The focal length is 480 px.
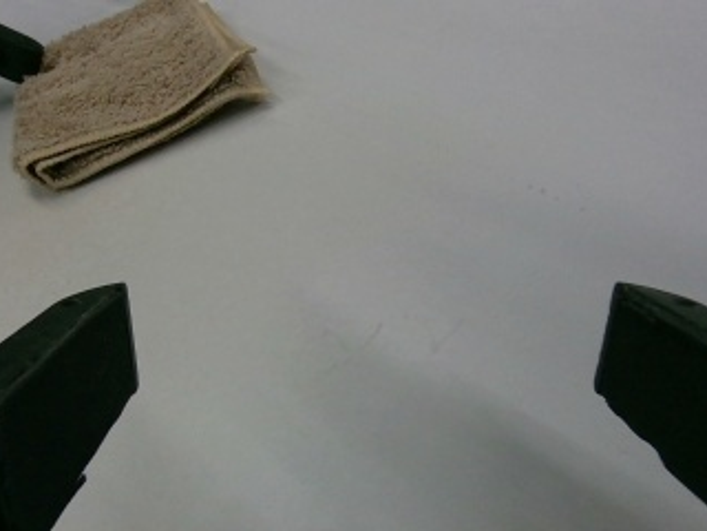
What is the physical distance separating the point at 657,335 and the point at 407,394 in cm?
7.4

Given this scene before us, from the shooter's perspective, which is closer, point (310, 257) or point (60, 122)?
point (310, 257)

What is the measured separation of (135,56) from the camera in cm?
25.9

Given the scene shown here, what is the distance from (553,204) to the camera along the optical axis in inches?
6.87

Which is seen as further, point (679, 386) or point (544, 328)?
point (544, 328)

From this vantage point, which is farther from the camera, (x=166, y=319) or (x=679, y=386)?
(x=166, y=319)

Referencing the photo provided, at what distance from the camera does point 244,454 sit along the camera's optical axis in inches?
5.32

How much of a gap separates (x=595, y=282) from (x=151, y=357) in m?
0.15

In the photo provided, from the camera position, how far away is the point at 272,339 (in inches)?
6.17

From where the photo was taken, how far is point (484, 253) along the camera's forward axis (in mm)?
166

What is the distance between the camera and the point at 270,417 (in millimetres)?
141

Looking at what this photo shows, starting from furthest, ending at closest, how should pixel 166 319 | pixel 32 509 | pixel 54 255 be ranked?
pixel 54 255, pixel 166 319, pixel 32 509

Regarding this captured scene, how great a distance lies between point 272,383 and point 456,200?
0.09m

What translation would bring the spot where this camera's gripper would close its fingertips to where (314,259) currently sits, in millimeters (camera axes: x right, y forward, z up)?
(-15, 62, 8)

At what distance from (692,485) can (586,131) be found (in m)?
0.15

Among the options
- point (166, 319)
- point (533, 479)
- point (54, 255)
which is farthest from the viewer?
point (54, 255)

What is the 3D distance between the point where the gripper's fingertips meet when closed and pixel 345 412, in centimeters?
4.5

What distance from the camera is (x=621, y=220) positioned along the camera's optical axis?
166 millimetres

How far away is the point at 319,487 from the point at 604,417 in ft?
0.25

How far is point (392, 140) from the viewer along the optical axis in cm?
20.8

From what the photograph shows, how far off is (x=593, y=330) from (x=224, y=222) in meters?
0.14

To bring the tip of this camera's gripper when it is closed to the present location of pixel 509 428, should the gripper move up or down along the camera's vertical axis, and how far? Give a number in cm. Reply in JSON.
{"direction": "down", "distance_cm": 3.7}

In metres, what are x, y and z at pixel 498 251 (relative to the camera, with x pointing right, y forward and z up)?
(0.048, 0.166, 0.005)

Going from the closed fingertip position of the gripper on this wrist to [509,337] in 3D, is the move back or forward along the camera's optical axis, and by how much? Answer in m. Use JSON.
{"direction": "forward", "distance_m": 0.034}

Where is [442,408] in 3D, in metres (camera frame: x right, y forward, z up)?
(0.025, 0.136, -0.040)

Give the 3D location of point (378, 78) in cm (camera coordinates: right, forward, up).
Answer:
(1.2, 23.7, 9.2)

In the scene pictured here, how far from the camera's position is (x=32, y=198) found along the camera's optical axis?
222 millimetres
